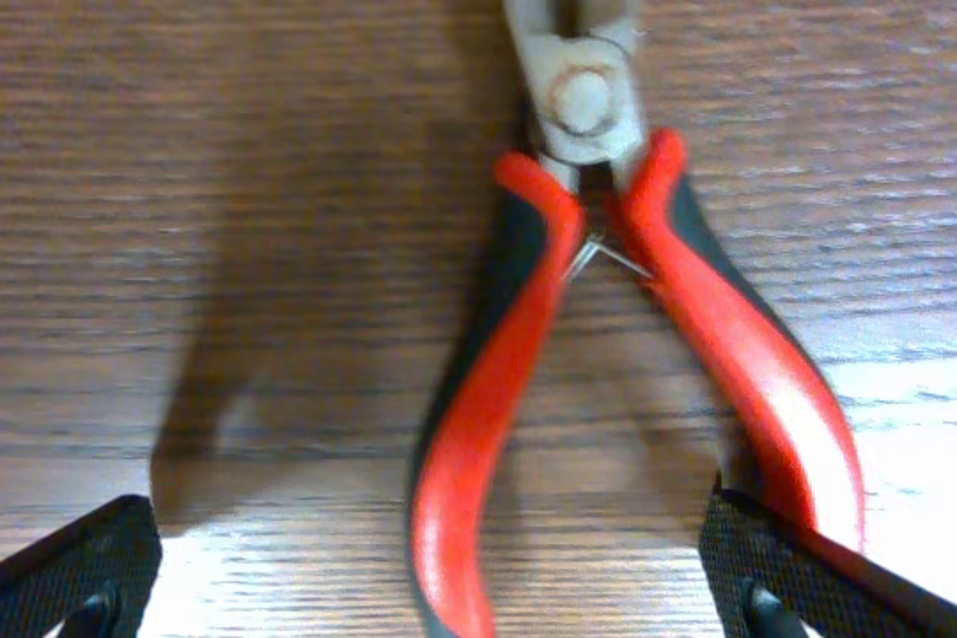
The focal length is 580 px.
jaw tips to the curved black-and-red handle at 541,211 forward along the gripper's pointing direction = 8 mm
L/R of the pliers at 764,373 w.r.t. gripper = right
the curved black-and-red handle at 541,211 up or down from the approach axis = up
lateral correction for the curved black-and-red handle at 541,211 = 16 mm to the right
